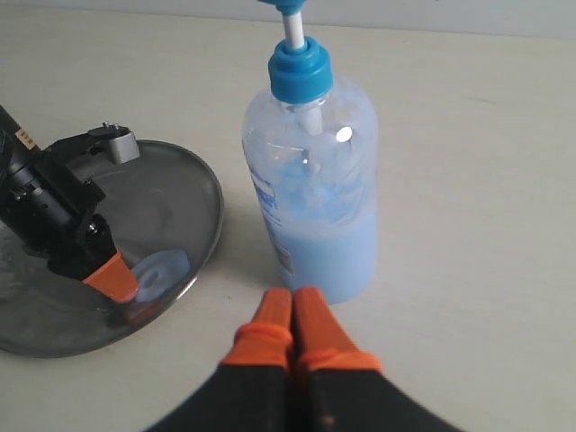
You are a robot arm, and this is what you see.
(1) Which is closest to the camera between the point at (263, 326) and the point at (573, 256)?
Solution: the point at (263, 326)
(2) Is it the point at (73, 95) or the point at (441, 242) that's farther from the camera?
Solution: the point at (73, 95)
(3) Calculate the distance from the point at (441, 242) to the point at (263, 108).
Solution: 23.0 cm
